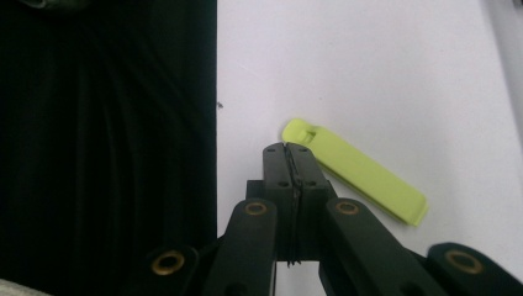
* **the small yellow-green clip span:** 7 cm.
